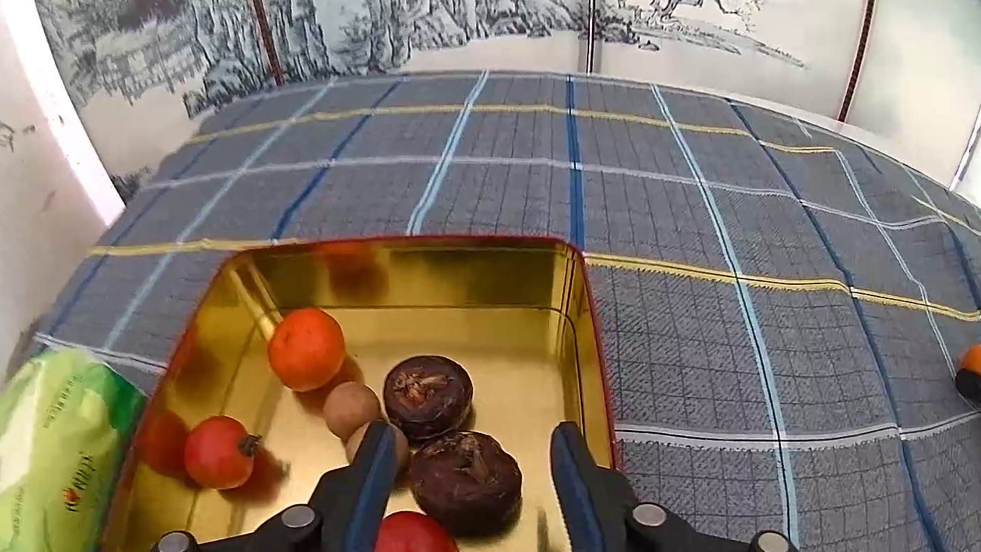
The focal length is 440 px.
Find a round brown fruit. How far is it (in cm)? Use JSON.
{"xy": [427, 391], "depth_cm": 17.2}
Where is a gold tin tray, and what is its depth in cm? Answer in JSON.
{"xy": [502, 305], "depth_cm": 21.1}
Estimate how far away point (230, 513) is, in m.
0.159
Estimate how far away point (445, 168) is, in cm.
32.2
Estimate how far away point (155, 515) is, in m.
0.130
